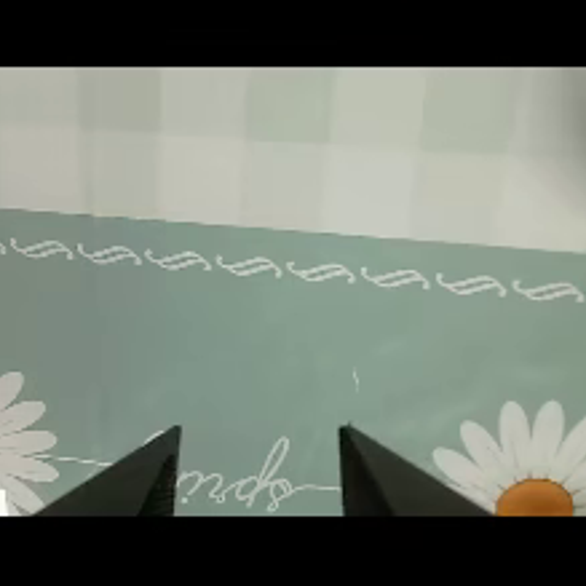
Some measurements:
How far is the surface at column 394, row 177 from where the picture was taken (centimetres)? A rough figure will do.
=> Maybe 29 centimetres.
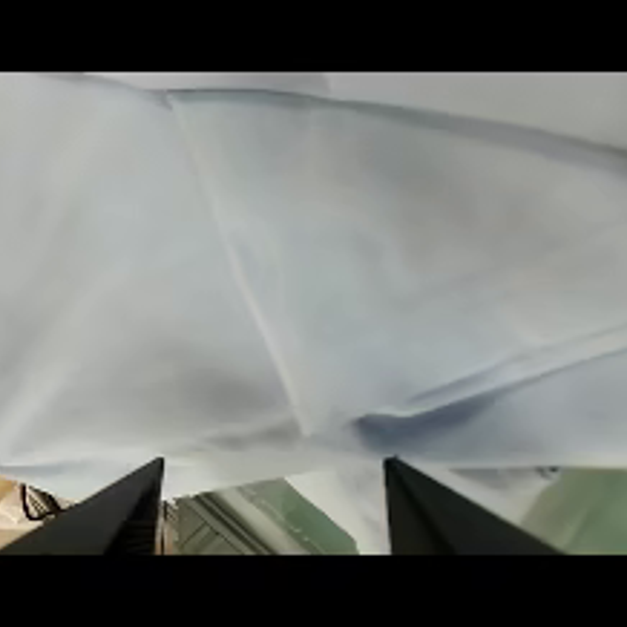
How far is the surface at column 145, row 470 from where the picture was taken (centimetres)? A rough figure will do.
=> Maybe 18 centimetres.
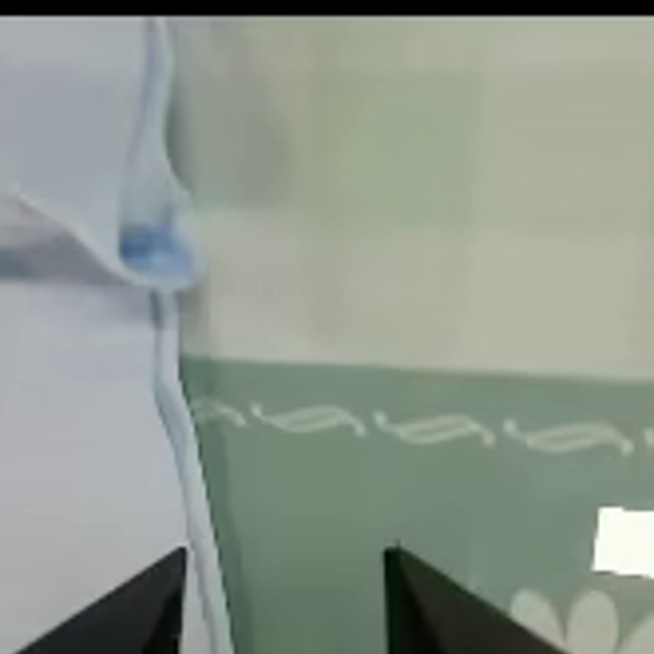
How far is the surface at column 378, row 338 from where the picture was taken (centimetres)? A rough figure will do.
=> Maybe 24 centimetres.
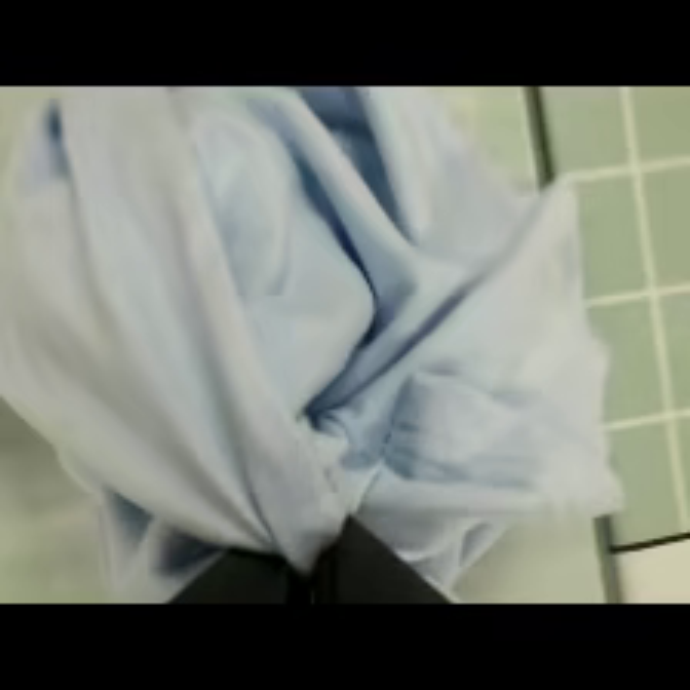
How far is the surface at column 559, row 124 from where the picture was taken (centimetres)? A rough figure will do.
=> Maybe 32 centimetres.
